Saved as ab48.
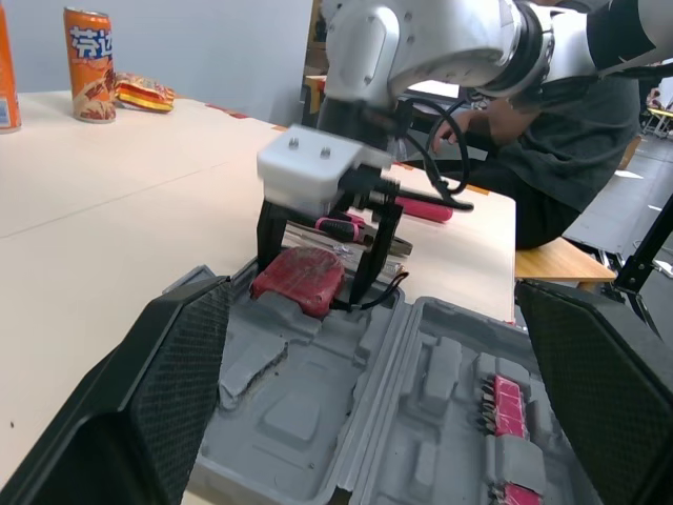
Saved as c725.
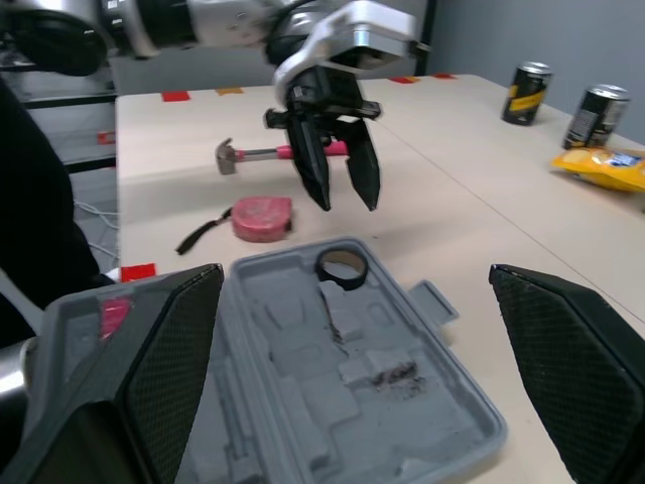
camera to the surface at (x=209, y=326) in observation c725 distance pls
~0.091 metres

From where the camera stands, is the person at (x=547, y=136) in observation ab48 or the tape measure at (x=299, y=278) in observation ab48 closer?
The tape measure

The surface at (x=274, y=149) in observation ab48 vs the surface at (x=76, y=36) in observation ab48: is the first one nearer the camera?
Yes

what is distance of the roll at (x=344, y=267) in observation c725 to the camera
~0.322 metres

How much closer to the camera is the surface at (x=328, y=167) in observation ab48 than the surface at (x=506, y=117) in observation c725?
0.437 metres

